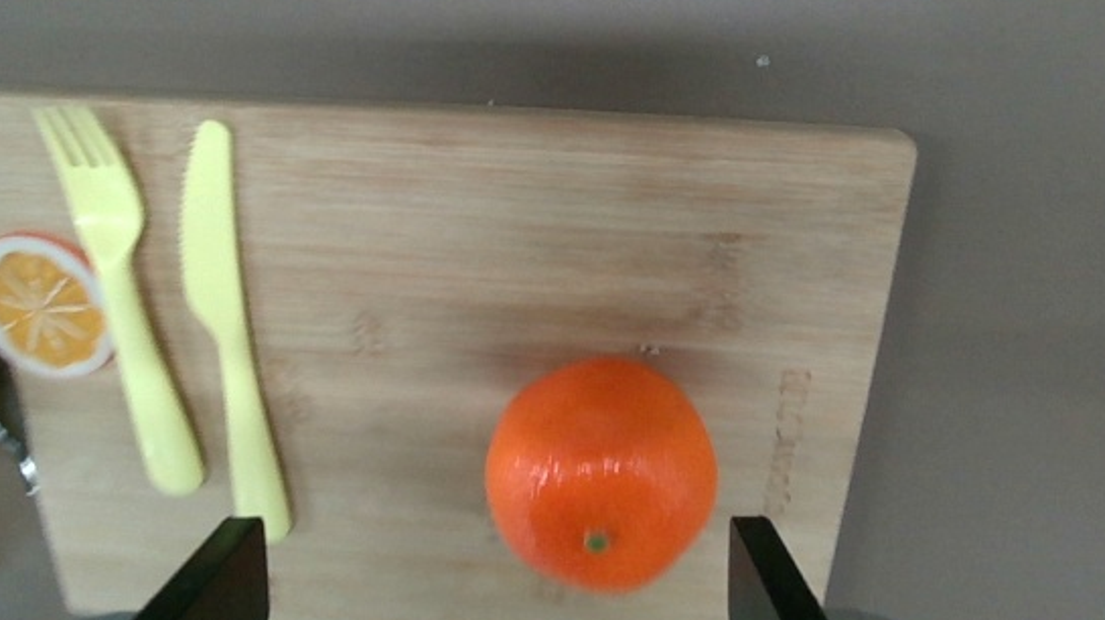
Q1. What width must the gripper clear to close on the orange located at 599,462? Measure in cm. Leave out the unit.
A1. 7.3

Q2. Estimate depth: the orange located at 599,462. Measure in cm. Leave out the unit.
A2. 23.4

